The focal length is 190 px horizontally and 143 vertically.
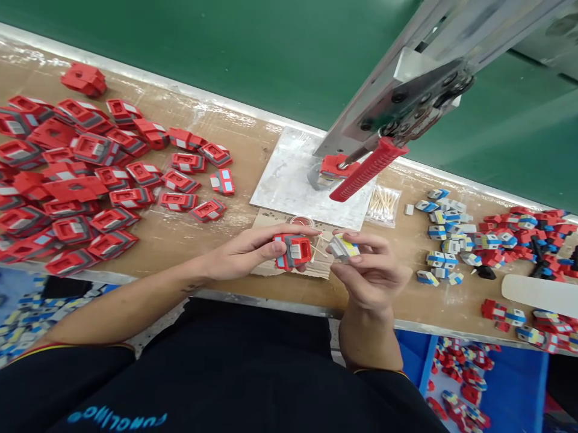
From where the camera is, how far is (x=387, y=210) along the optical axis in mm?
348

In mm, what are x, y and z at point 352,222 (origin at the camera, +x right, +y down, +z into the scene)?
(111, 14, 326)

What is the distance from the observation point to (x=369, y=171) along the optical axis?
0.529 ft

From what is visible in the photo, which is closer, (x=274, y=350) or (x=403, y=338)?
(x=274, y=350)

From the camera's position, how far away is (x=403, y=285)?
190 mm

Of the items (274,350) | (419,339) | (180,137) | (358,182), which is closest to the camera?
(358,182)

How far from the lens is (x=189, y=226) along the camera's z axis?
11.64 inches

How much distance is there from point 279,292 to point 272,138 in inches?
13.85

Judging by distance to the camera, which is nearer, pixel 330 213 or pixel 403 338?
pixel 330 213

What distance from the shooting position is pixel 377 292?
189 mm

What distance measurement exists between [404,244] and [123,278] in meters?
0.480

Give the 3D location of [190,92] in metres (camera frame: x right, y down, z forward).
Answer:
(-0.165, -0.277, 0.322)

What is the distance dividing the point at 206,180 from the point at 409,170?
396 mm

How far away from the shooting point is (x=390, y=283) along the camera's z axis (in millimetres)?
189

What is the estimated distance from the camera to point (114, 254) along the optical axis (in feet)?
0.858

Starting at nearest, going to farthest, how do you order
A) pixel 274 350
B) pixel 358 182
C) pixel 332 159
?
pixel 358 182 < pixel 332 159 < pixel 274 350

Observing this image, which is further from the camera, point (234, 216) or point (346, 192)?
point (234, 216)

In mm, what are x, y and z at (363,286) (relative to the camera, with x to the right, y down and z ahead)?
(74, 93, 186)

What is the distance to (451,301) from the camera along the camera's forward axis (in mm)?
370

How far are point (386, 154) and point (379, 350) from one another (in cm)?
33.9

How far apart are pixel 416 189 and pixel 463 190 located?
0.411 feet

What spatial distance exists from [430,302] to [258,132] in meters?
0.533

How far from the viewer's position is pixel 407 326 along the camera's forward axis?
35.0 cm
